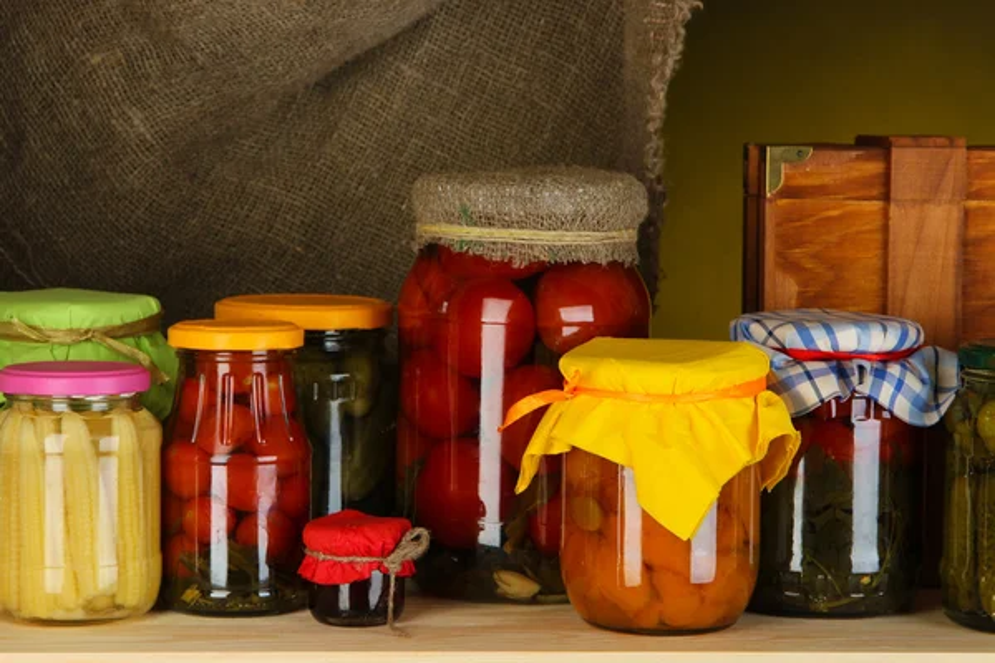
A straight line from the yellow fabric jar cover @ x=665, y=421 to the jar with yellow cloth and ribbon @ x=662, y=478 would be 0.03 m long.
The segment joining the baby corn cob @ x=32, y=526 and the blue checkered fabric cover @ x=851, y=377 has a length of 0.46 m.
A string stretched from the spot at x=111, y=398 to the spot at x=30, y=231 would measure 0.39 m.
